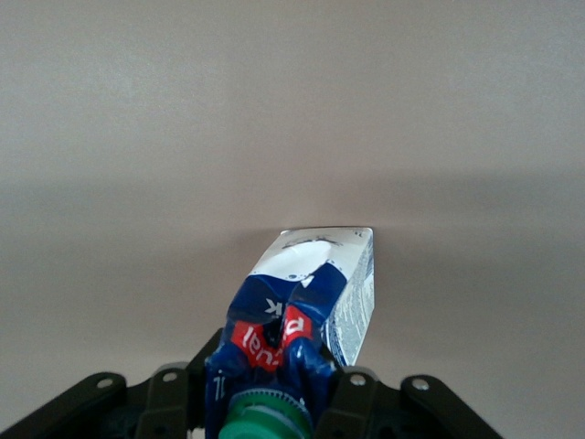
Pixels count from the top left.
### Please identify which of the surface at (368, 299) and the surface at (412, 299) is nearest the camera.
It's the surface at (368, 299).

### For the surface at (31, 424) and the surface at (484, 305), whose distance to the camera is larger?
Farther: the surface at (484, 305)

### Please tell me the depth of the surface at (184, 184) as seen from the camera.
288 millimeters, roughly.

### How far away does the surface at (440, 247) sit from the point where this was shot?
Roughly 289 millimeters.

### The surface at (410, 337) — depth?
Somewhere near 310 millimeters.

